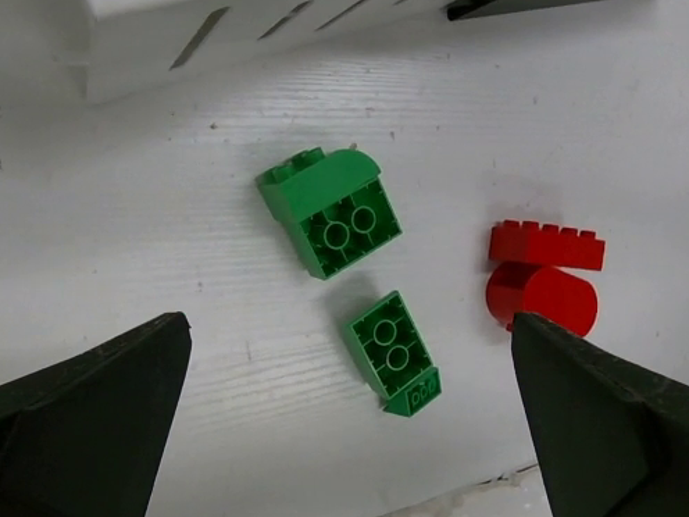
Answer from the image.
Order the spot at pixel (22,156) and the spot at pixel (268,449) by distance to the camera: which is closest?
Answer:
The spot at pixel (22,156)
What's the depth to the spot at pixel (534,224)?
Answer:
Approx. 304 mm
Looking at this photo, would you say the spot at pixel (643,3) is nearer to the camera than the spot at pixel (74,61)? Return a boolean.
Answer:
False
So how far away from us is the spot at pixel (267,21) in this picture?
Answer:
Approx. 173 mm
distance from camera to the spot at pixel (517,214)?
Answer:
Approx. 331 mm
